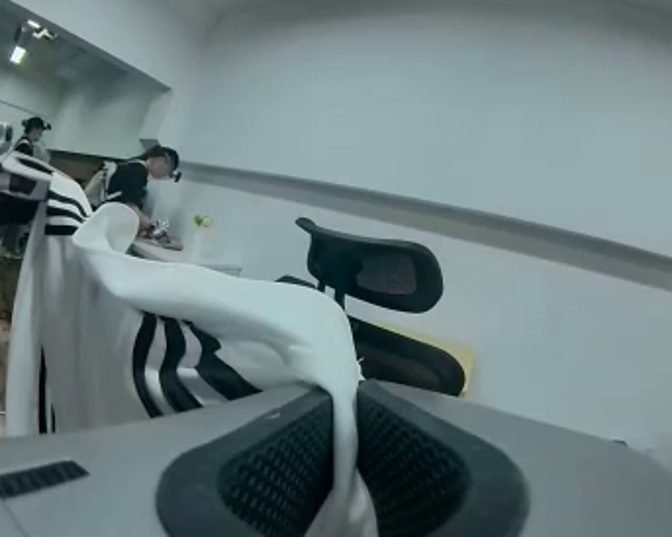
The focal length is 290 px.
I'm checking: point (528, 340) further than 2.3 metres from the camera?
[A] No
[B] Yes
A
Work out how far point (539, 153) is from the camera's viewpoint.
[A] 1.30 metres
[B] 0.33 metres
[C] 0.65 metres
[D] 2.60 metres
A
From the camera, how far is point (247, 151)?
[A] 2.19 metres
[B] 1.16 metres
A
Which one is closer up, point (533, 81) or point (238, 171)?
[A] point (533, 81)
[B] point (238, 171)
A
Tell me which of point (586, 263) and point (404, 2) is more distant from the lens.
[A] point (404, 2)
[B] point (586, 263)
A
